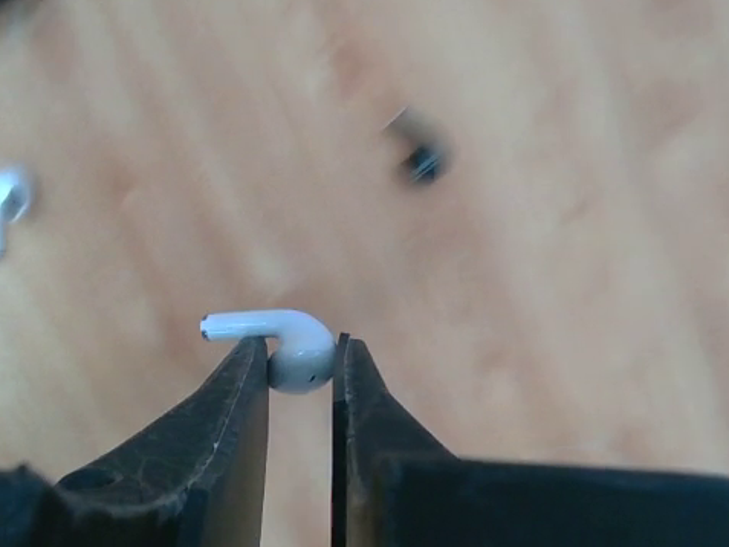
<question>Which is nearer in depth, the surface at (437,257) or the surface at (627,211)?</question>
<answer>The surface at (437,257).</answer>
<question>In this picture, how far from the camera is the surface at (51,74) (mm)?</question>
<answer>217 mm.</answer>
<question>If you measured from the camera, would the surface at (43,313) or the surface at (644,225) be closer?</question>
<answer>The surface at (43,313).</answer>
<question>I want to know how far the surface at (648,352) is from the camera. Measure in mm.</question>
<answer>359 mm.</answer>
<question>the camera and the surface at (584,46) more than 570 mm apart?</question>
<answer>No.</answer>
